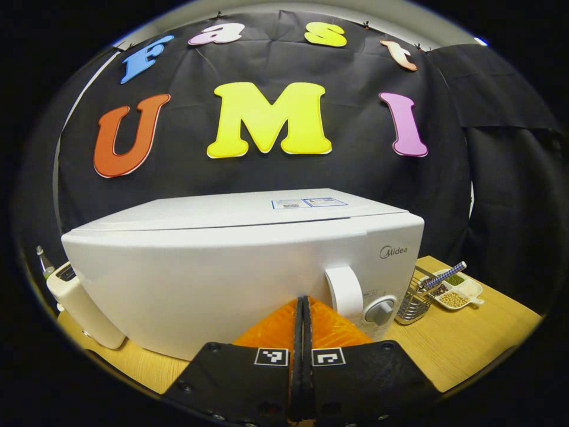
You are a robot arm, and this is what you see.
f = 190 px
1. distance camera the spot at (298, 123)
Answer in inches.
Estimated at 18.7 in.
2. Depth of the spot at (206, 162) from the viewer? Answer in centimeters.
Estimated at 45.5 cm.
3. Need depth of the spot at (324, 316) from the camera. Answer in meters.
0.104 m or so.
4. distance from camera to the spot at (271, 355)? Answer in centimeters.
Approximately 6.1 cm.
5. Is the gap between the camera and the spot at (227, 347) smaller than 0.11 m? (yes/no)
yes
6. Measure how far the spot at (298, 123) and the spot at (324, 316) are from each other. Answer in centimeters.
About 51.6 cm, straight-line.
